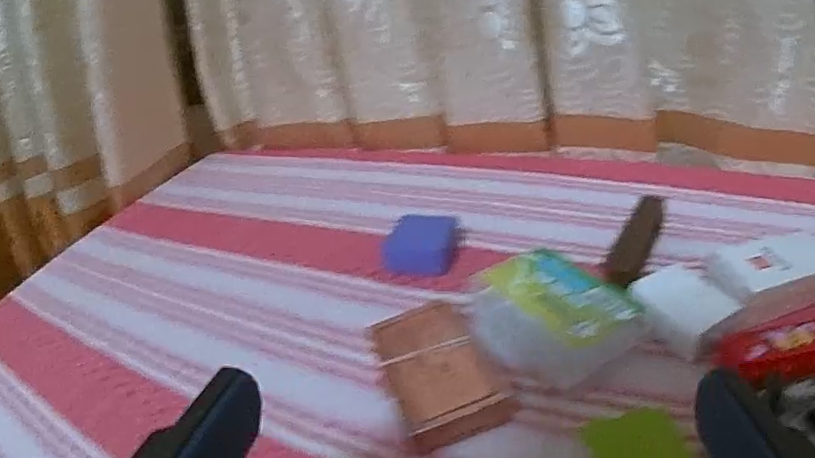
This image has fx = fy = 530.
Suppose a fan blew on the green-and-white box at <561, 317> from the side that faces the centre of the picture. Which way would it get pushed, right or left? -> Right.
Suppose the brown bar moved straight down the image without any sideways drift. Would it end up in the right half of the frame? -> Yes.
